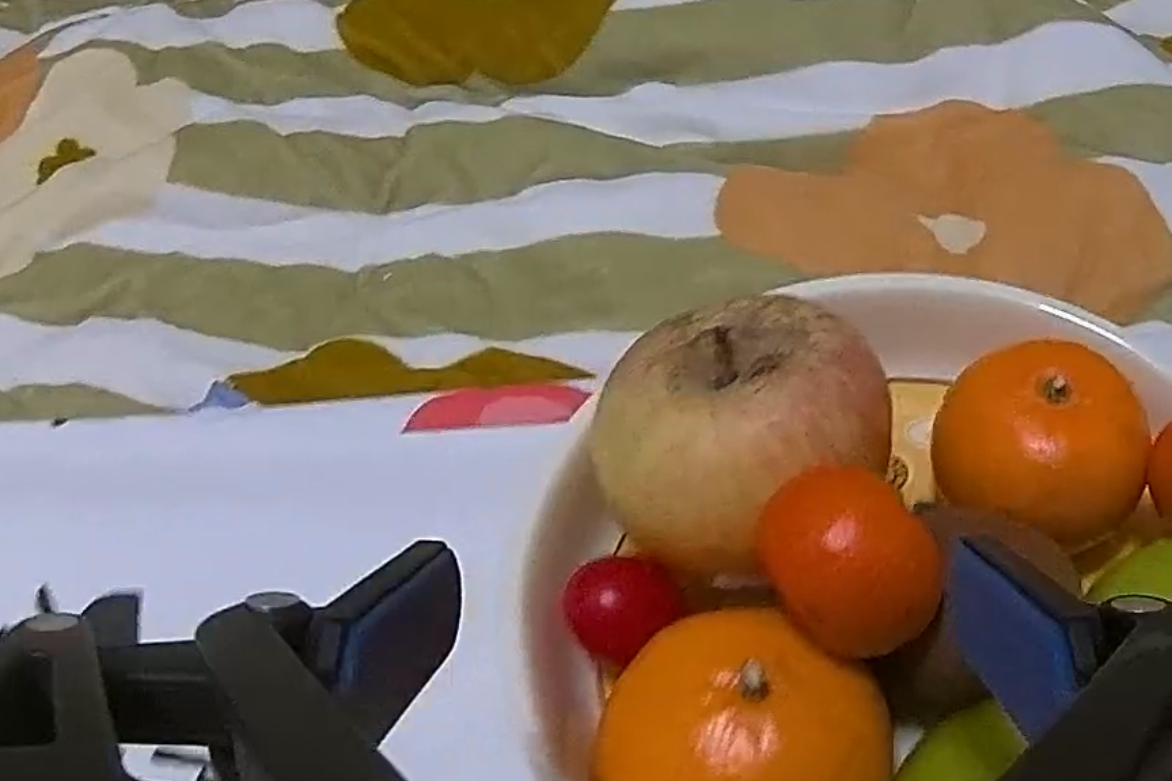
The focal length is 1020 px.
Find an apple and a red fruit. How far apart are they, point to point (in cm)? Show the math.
Apple: pixel (753, 393), depth: about 22.4 cm
Red fruit: pixel (617, 602), depth: about 22.0 cm
Gap in the image plane: about 5.6 cm
Depth gap = 22.4 - 22.0 = 0.4 cm
Total distance = sqrt(gap in the image plane^2 + depth gap^2) = sqrt(5.6^2 + 0.4^2) = 5.6 cm
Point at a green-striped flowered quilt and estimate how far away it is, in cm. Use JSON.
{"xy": [473, 122], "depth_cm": 73.1}
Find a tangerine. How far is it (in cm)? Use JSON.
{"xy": [729, 730], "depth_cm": 18.3}
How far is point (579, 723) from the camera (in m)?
0.216
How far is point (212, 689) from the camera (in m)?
0.086
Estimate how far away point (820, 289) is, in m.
0.295
